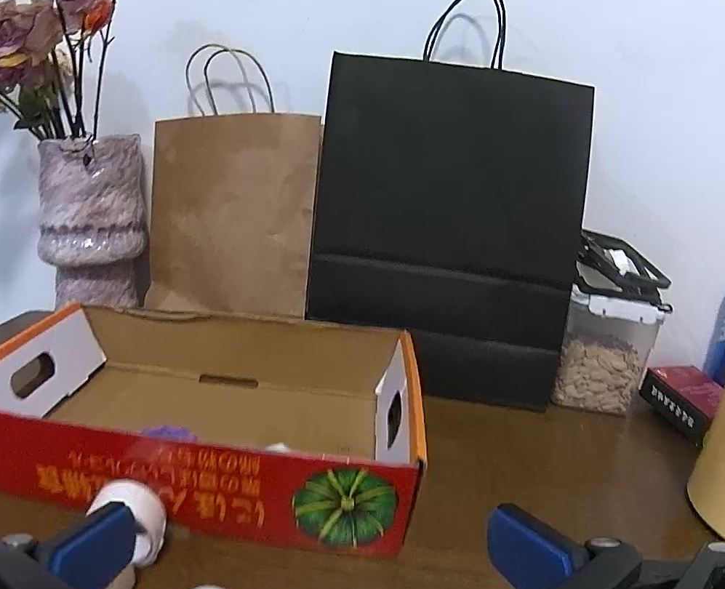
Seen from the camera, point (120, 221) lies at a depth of 22.3 inches.
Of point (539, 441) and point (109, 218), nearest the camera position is point (539, 441).
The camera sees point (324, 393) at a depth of 20.2 inches.
